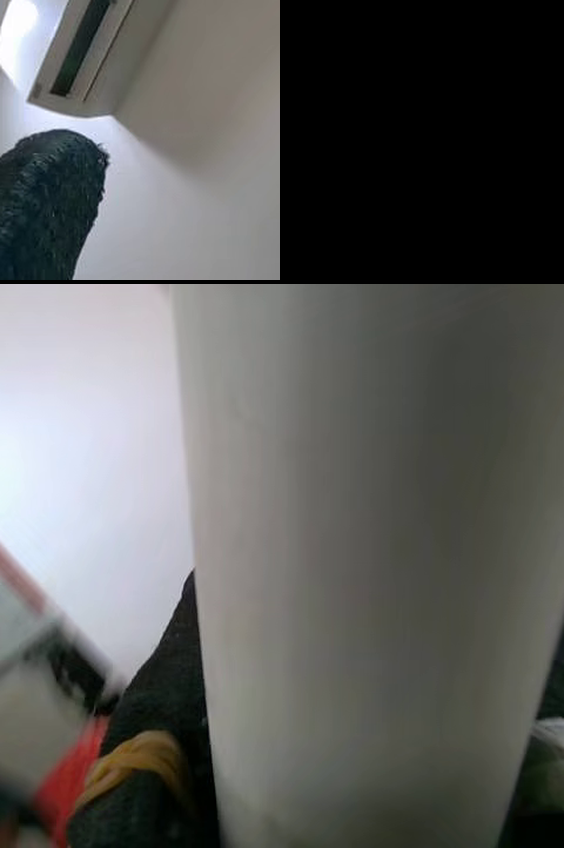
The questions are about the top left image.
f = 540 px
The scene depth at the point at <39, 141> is 9.2 centimetres.
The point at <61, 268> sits 8.0 centimetres from the camera.
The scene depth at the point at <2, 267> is 6.8 centimetres.
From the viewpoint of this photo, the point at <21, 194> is 7.6 centimetres away.
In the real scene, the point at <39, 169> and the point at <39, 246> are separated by 1.2 centimetres, point to point.
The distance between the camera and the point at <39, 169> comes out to 8.2 centimetres.
